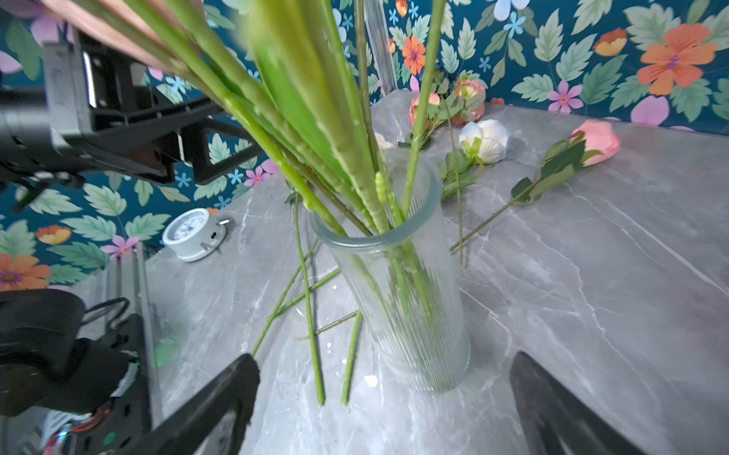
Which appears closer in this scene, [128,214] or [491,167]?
[491,167]

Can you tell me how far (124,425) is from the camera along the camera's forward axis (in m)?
0.28

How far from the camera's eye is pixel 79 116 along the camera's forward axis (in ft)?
0.45

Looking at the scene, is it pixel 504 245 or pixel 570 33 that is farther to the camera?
pixel 570 33

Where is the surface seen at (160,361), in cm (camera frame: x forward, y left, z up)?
(33.7, 28.6, -17.3)

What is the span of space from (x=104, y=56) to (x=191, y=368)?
320 mm

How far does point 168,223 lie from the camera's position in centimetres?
57.2

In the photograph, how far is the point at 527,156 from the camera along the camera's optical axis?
0.41 meters

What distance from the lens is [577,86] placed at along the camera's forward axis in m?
0.44

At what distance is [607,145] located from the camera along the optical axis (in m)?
0.33

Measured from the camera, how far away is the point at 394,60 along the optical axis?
2.343 ft

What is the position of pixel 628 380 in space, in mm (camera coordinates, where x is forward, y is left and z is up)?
(208, -205, -122)

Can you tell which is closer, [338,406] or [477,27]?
[338,406]

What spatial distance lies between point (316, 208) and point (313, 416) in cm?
22.9

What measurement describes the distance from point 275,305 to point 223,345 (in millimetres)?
75

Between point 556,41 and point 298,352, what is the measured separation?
1.945 feet

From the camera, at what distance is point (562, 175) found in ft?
1.01

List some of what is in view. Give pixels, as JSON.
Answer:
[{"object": "clear ribbed vase", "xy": [394, 307]}]
